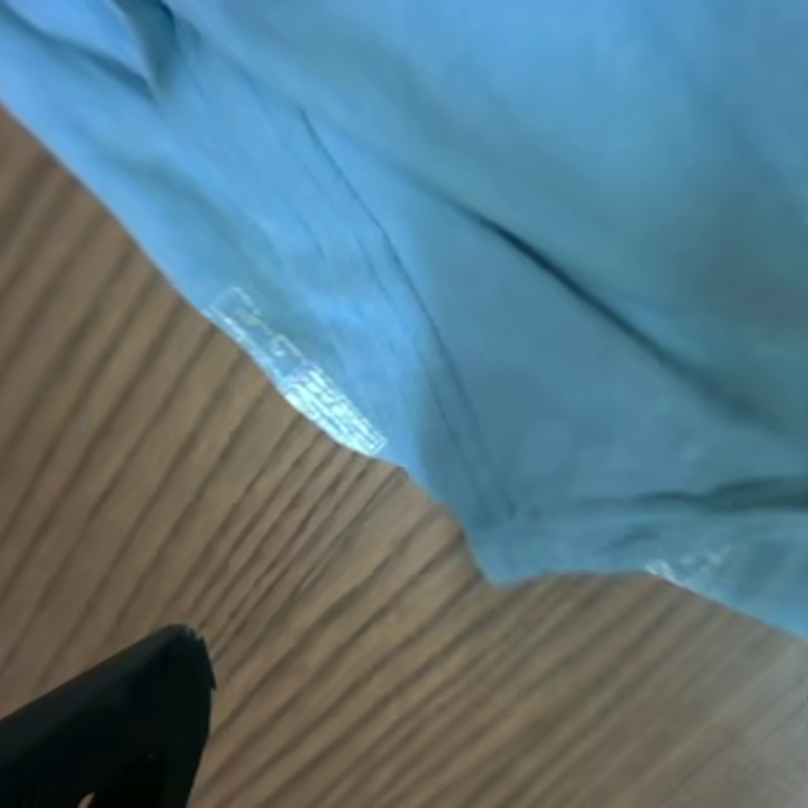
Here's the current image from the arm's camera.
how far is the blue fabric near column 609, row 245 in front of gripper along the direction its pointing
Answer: Roughly 8.9 centimeters.
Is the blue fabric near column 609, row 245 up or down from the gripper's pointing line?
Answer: Up.
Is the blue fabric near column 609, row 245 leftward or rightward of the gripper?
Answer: Right.
